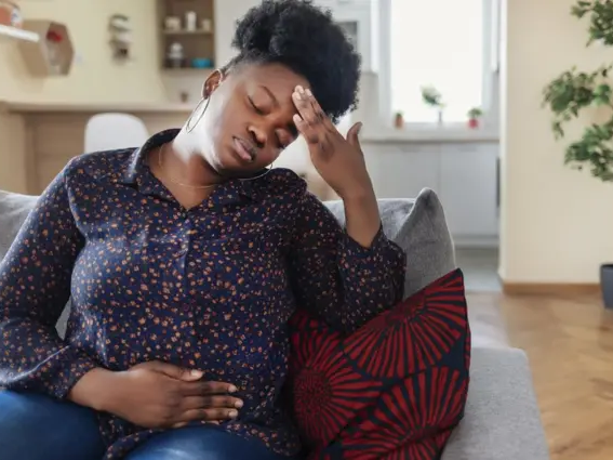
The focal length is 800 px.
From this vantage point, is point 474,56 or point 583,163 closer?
point 583,163

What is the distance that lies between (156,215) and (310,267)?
9.8 inches

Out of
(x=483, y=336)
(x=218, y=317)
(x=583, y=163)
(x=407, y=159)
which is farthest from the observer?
(x=407, y=159)

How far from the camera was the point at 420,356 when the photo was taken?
110 cm

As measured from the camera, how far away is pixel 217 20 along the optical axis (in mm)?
6624

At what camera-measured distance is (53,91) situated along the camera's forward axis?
16.1 ft

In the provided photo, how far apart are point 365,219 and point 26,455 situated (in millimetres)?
557

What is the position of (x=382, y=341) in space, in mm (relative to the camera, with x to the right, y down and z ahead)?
(106, 156, 1125)

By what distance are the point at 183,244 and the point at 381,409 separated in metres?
0.35

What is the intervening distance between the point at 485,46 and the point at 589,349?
11.9 ft

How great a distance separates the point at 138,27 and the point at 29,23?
1.79 meters

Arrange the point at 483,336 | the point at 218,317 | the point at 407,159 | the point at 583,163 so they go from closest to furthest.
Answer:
the point at 218,317 < the point at 483,336 < the point at 583,163 < the point at 407,159

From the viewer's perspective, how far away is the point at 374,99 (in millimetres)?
6488

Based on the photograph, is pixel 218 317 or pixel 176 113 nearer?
pixel 218 317

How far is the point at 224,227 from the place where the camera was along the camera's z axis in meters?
1.16

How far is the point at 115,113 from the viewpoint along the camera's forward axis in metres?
4.25

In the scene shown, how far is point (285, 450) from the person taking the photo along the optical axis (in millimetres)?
1111

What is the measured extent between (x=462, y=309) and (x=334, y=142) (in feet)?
0.99

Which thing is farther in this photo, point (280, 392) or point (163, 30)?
point (163, 30)

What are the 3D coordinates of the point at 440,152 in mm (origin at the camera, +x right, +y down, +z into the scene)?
(1042, -605, 6233)

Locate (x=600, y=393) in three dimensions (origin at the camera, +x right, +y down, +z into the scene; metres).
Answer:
(1.03, 0.57, 2.81)

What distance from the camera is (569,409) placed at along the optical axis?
2651mm

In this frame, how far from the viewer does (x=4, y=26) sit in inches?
152
